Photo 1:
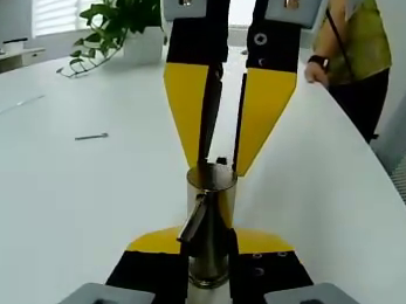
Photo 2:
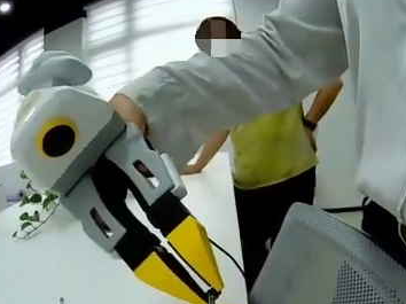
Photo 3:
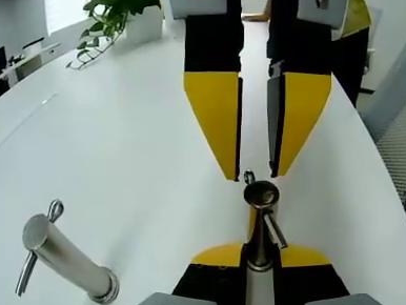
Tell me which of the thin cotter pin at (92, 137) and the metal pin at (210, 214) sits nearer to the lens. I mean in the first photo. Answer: metal pin
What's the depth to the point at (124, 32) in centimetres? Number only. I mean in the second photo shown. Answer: 239.1
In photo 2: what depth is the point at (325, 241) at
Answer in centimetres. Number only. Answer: 22.2
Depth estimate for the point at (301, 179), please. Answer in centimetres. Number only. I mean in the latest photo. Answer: 16.0
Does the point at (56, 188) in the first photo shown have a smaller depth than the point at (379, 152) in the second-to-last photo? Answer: no
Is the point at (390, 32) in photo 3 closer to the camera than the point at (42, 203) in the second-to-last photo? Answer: no
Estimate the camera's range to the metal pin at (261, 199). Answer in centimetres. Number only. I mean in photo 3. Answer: 8.3
